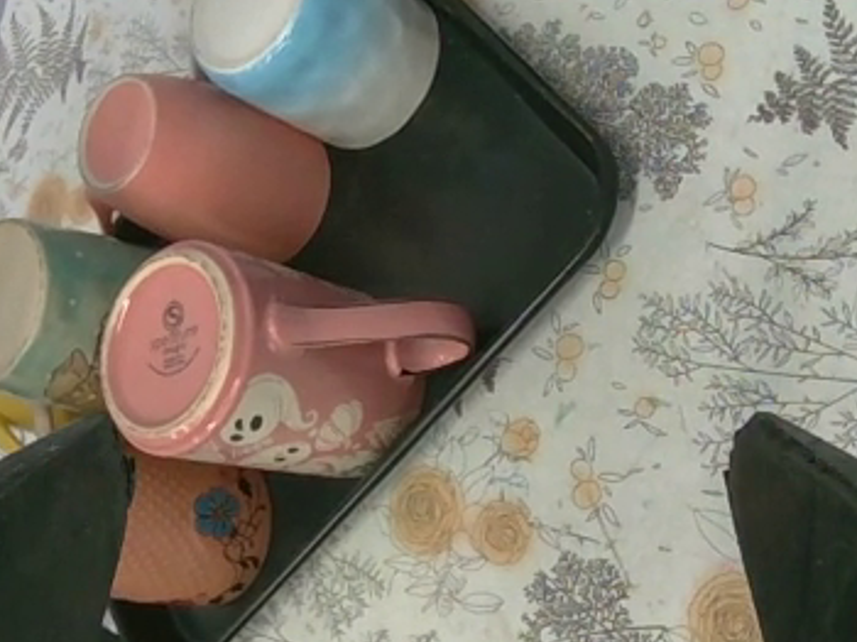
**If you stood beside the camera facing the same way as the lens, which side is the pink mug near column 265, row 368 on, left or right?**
left

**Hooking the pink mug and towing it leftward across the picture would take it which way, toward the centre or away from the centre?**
away from the centre

